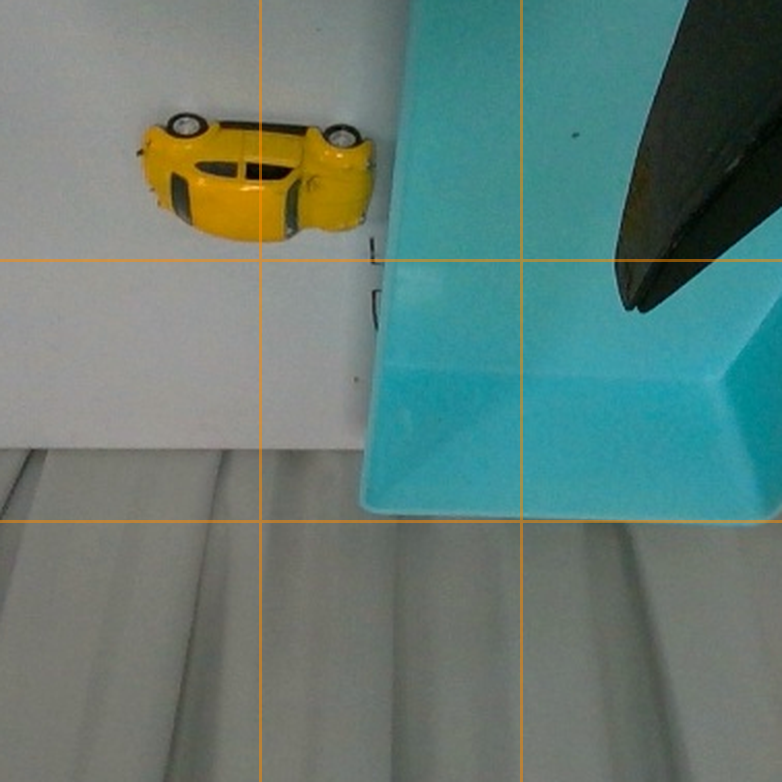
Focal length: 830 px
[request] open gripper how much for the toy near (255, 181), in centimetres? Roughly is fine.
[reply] Measured across, the toy near (255, 181) comes to 5 centimeters.
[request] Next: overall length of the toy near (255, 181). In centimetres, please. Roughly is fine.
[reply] The overall length of the toy near (255, 181) works out to 10 centimeters.
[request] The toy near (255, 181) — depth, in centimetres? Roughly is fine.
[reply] The toy near (255, 181) has a depth from the camera of 36 centimeters.
